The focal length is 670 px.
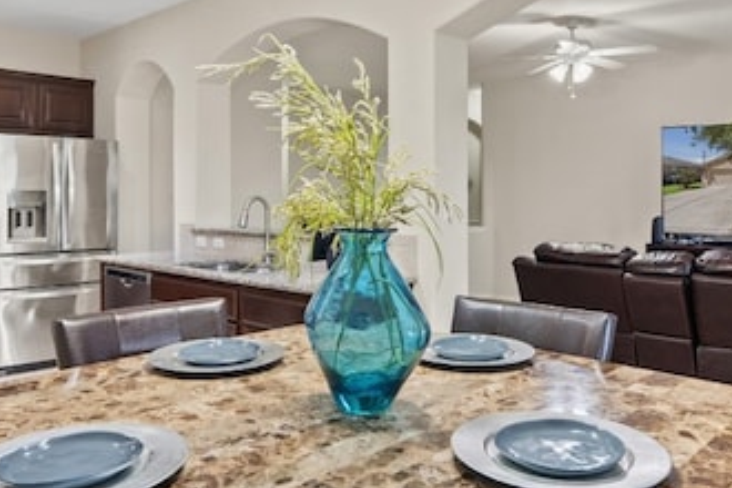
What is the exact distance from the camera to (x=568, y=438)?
3.76ft

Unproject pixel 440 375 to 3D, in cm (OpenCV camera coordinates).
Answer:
(18, 31, 164)

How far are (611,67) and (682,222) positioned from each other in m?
1.73

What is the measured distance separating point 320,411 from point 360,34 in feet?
13.8

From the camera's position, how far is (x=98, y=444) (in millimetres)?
1124

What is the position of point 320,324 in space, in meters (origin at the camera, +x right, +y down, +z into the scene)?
(-0.08, 0.15, 1.32)

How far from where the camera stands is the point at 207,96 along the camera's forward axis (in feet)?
15.5

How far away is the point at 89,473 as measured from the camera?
3.27ft

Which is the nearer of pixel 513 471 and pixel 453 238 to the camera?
pixel 513 471

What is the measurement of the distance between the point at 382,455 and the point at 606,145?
264 inches

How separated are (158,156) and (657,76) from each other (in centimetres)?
500

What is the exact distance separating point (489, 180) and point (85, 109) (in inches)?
183

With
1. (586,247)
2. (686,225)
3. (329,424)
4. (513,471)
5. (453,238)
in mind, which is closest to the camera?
(513,471)

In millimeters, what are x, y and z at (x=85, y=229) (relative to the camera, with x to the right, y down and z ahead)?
(-2146, -130, 5268)

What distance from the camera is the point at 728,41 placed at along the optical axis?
577cm

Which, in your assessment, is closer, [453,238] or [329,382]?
[329,382]

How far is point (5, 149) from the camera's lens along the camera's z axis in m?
4.84

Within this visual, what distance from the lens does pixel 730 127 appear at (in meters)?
6.22

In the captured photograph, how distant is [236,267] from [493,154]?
15.8 ft

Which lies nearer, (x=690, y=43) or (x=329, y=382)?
(x=329, y=382)

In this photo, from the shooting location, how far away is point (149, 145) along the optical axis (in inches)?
228

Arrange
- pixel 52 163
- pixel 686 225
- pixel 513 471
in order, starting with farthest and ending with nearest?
pixel 686 225 → pixel 52 163 → pixel 513 471

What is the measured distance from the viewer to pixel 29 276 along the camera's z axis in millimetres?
5016
